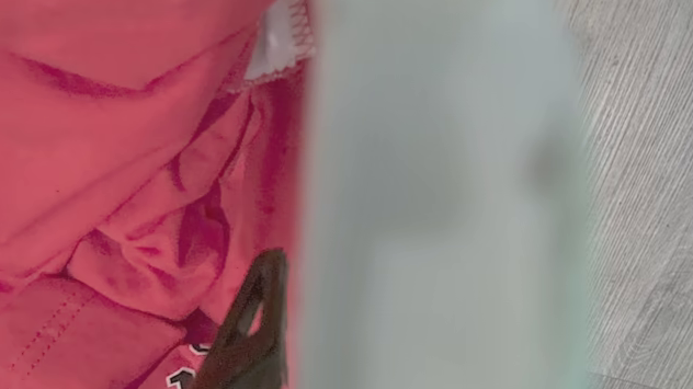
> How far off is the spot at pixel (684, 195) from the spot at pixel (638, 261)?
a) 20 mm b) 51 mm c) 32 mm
b)
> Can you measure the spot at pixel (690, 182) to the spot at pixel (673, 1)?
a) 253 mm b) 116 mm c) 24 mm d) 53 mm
b)
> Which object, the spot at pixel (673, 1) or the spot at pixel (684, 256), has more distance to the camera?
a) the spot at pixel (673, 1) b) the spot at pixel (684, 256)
b)
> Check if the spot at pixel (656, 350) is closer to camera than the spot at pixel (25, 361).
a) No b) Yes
a)
